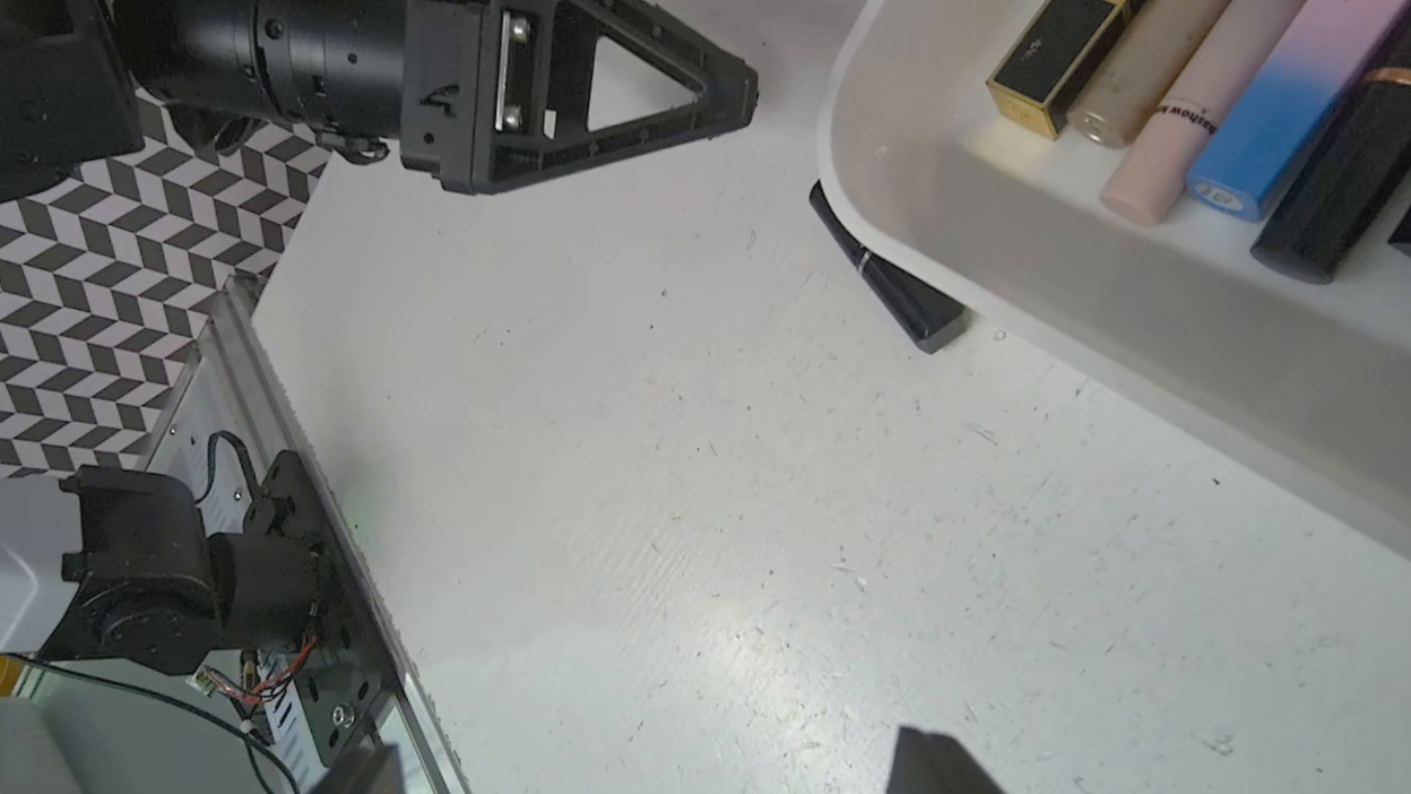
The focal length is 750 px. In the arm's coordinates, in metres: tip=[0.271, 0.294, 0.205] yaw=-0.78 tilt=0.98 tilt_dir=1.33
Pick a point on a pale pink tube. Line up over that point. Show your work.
Pale pink tube: pixel (1140, 195)
Where the gripper would land: (977, 681)
Error right in the picture ≈ 0.068 m
Error up in the picture ≈ 0.130 m
Picture right, in the arm's axes = (cos(yaw), sin(yaw)) = (cos(-0.78), sin(-0.78)) = (0.711, -0.703)
Picture up, in the arm's axes = (-sin(yaw), cos(yaw)) = (0.703, 0.711)
Move = error right · picture right + error up · picture up = 0.068 · (0.711, -0.703) + 0.130 · (0.703, 0.711) = (0.140, 0.045) m
New position = tip + move = (0.271, 0.294) + (0.140, 0.045) = (0.411, 0.339) m
Length of the move = √(0.140² + 0.045²) = 0.147 m
Lined up before the move (within 0.02 m)? 0.147 ≥ 0.02, so no
